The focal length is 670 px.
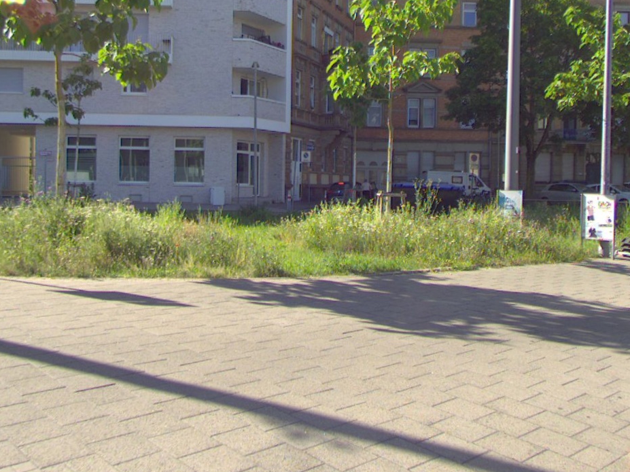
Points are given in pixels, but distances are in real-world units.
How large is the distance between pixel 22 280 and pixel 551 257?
916 centimetres

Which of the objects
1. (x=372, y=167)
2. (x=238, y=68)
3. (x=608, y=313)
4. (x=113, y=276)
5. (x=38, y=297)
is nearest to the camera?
(x=38, y=297)

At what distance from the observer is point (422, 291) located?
28.0 ft

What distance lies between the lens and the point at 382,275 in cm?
970

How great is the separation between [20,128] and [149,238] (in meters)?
29.5

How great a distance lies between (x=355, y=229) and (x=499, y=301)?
4.87 metres

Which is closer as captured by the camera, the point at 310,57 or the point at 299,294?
the point at 299,294

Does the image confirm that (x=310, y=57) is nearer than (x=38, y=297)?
No

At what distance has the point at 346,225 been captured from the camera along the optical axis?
502 inches

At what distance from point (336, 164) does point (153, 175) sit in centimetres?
1621

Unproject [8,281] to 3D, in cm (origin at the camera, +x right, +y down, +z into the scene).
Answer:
(-363, 52, 778)

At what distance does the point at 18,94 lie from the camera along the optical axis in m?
32.3

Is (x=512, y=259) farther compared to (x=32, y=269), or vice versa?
(x=512, y=259)

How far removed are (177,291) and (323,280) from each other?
2158 mm

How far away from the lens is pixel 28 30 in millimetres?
8938

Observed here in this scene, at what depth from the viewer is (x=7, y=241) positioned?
8988 mm

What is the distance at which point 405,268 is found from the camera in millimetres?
10181

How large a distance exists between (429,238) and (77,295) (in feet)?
23.2

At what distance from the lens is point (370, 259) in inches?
425

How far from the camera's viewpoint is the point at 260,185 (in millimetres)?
37512

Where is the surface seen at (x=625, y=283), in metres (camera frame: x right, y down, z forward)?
(4.49, 0.64, 10.28)

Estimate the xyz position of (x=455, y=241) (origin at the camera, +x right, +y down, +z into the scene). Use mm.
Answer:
(2455, 74, 12151)

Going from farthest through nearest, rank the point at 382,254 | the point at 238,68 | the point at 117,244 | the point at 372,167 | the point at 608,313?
the point at 372,167, the point at 238,68, the point at 382,254, the point at 117,244, the point at 608,313
